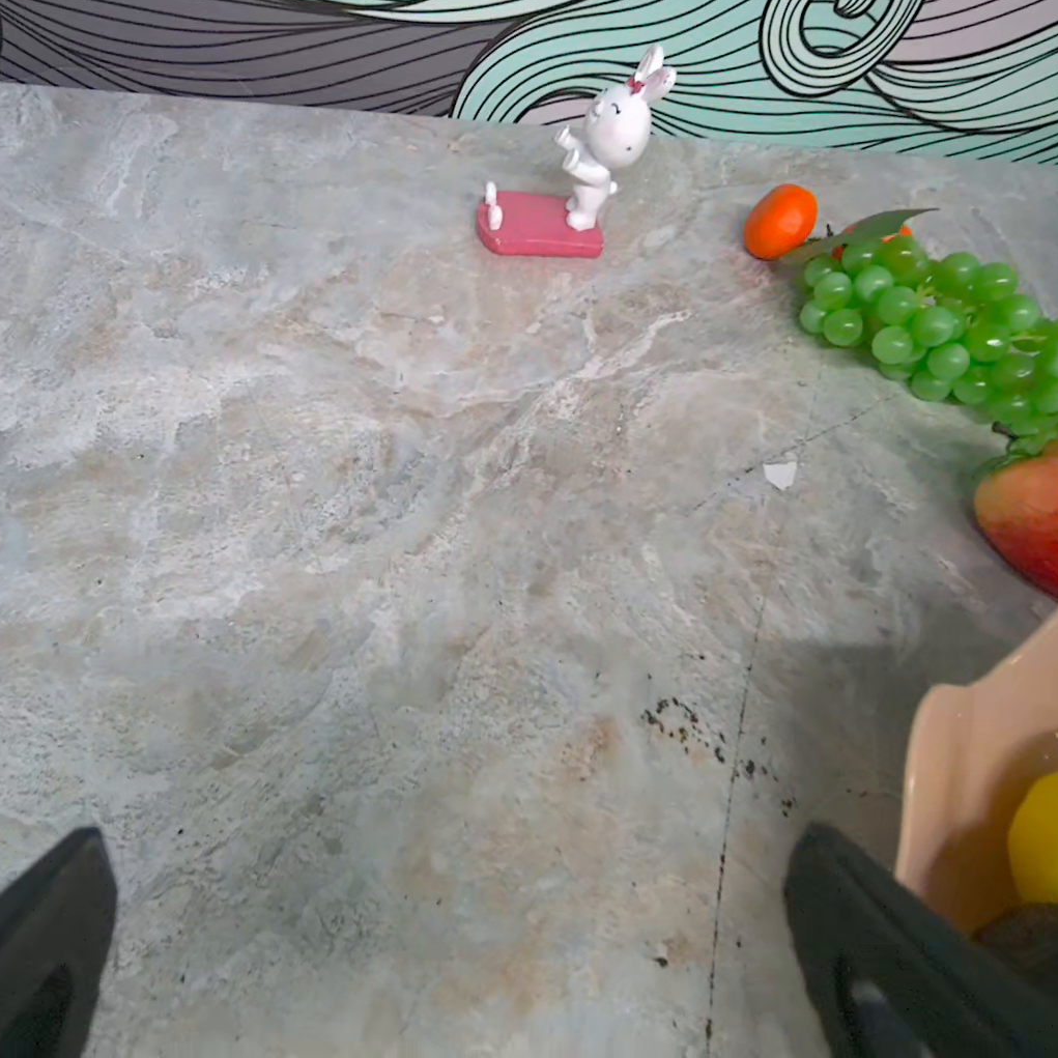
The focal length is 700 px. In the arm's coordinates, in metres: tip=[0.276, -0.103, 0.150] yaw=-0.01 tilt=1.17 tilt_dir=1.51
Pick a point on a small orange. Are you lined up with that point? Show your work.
Small orange: pixel (780, 221)
Where the gripper would land, going straight down: (392, 984)
Error right in the picture ≈ 0.220 m
Error up in the picture ≈ 0.348 m
Picture right, in the arm's axes = (cos(yaw), sin(yaw)) = (cos(-0.01), sin(-0.01)) = (1.000, -0.010)
Picture up, in the arm's axes = (-sin(yaw), cos(yaw)) = (0.010, 1.000)
Move = error right × picture right + error up × picture up = 0.220 × (1.000, -0.010) + 0.348 × (0.010, 1.000) = (0.223, 0.346) m
New position = tip + move = (0.276, -0.103) + (0.223, 0.346) = (0.499, 0.243) m
Distance to move = √(0.223² + 0.346²) = 0.412 m
Lined up (within 0.02 m)? 0.412 ≥ 0.02, so no
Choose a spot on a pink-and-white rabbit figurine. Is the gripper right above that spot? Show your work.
Pink-and-white rabbit figurine: pixel (590, 160)
Where the gripper would land, going straight down: (392, 984)
Error right in the picture ≈ 0.095 m
Error up in the picture ≈ 0.351 m
Picture right, in the arm's axes = (cos(yaw), sin(yaw)) = (cos(-0.01), sin(-0.01)) = (1.000, -0.010)
Picture up, in the arm's axes = (-sin(yaw), cos(yaw)) = (0.010, 1.000)
Move = error right × picture right + error up × picture up = 0.095 × (1.000, -0.010) + 0.351 × (0.010, 1.000) = (0.099, 0.350) m
New position = tip + move = (0.276, -0.103) + (0.099, 0.350) = (0.375, 0.247) m
Distance to move = √(0.099² + 0.350²) = 0.364 m
Lined up (within 0.02 m)? 0.364 ≥ 0.02, so no
